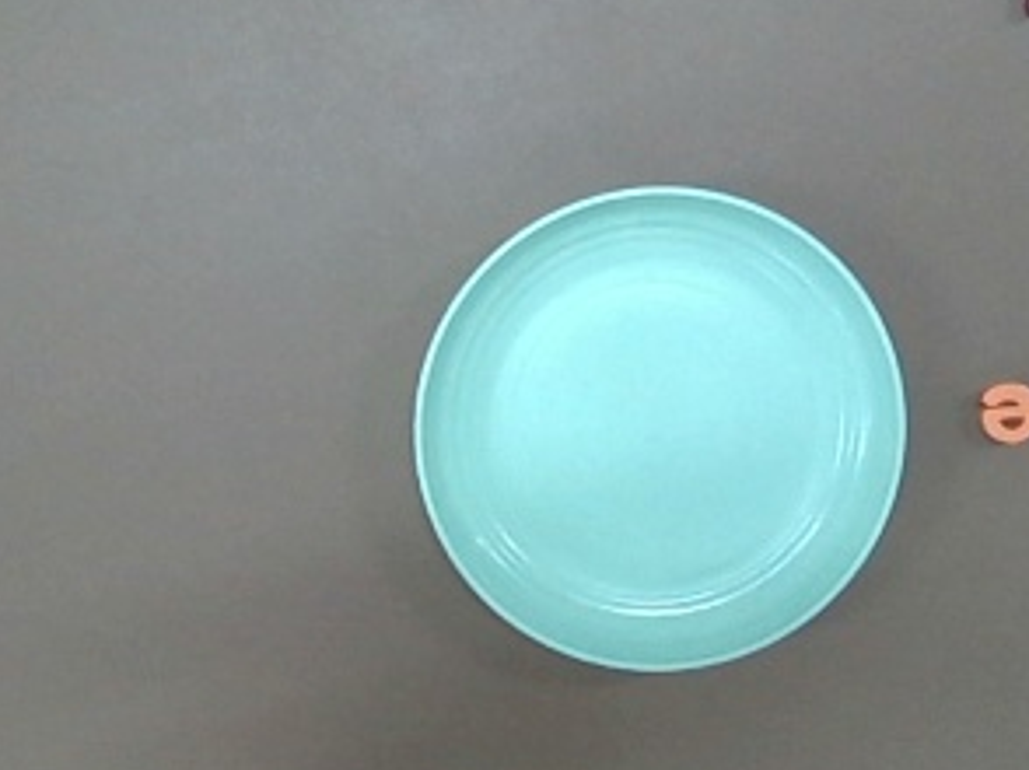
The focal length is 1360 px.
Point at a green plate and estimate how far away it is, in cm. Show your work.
Position in the image: (659, 404)
Endpoints: (414, 430), (904, 430)
Apparent size = 904 − 414 = 490 px
Physical size ≈ 19.7 cm
Depth = focal length × physical size ÷ apparent size = 1360 × 19.7 ÷ 490 = 54.7 cm
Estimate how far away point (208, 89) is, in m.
0.557
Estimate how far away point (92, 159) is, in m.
0.560
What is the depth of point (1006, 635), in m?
0.580
